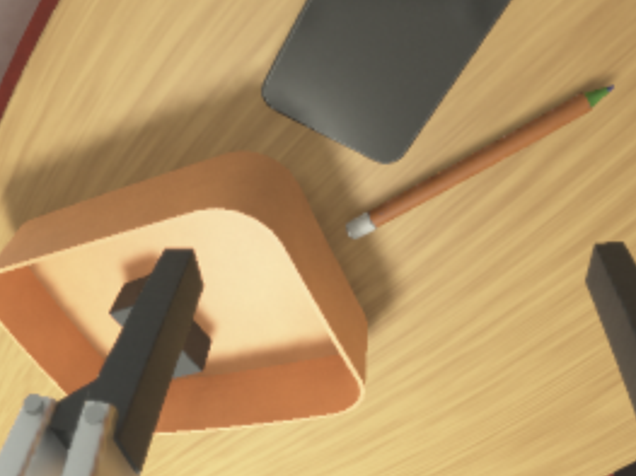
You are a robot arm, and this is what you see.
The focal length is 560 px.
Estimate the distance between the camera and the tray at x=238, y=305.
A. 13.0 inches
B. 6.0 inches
A

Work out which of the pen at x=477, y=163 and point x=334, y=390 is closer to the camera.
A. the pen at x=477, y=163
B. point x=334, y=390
A

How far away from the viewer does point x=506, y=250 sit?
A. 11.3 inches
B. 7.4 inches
A

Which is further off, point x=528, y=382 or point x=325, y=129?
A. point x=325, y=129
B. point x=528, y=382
B

